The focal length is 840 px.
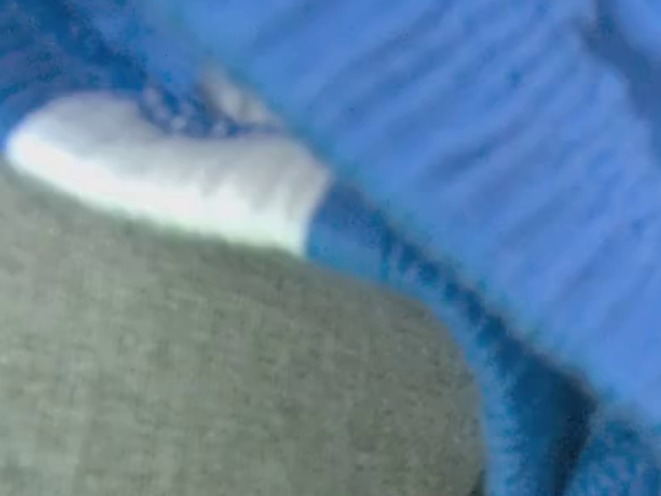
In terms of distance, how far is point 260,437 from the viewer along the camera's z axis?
0.281ft

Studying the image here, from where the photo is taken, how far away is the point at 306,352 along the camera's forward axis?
0.09m

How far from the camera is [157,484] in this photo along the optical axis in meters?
0.08

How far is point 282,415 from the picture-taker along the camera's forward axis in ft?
0.28

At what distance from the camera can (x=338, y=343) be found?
0.09 meters

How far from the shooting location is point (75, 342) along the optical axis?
0.08 meters

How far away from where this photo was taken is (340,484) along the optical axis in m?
0.09

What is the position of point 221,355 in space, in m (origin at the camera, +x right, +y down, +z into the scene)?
(-0.010, 0.011, 0.087)

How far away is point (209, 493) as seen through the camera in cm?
8.3

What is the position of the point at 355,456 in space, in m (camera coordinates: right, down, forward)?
(0.002, 0.021, 0.088)

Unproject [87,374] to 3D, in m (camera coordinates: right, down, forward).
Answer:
(-0.021, 0.012, 0.083)

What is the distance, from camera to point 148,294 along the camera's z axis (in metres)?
0.09
